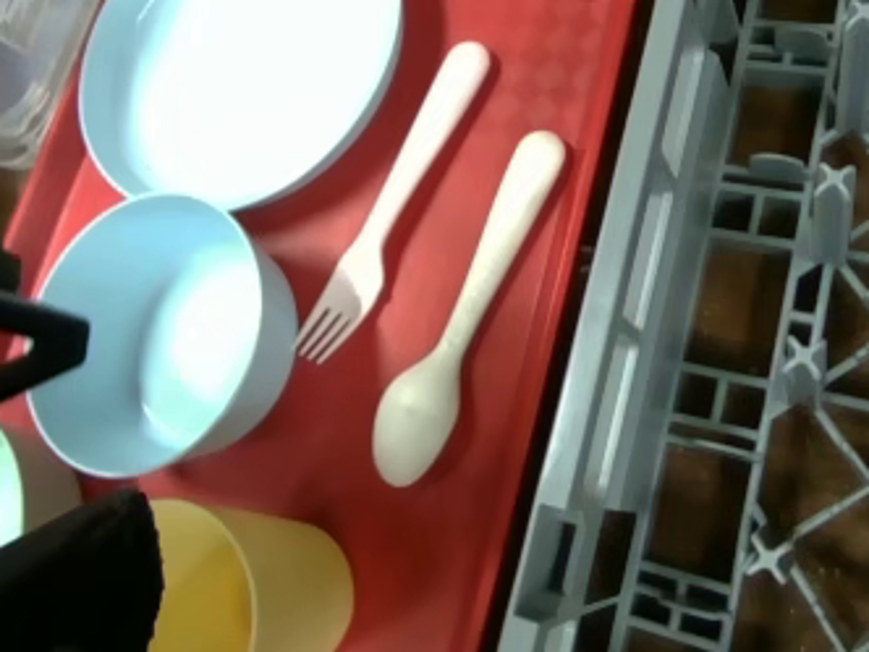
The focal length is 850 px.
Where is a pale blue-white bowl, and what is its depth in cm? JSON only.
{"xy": [166, 276], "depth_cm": 39.4}
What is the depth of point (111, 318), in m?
0.39
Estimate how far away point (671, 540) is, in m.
0.30
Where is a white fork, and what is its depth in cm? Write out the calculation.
Pixel: (352, 297)
Edge pixels: (315, 360), (481, 48)
Span in the image = √((481 − 315)² + (360 − 48)²) = 353 px
True span ≈ 15.7 cm
Distance from the camera = focal length × true span / span in the image = 850 × 15.7 / 353 = 37.8 cm
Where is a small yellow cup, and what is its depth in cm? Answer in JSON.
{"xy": [257, 585], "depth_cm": 26.3}
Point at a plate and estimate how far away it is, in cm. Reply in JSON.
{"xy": [247, 30], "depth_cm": 44.1}
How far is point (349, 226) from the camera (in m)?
0.39
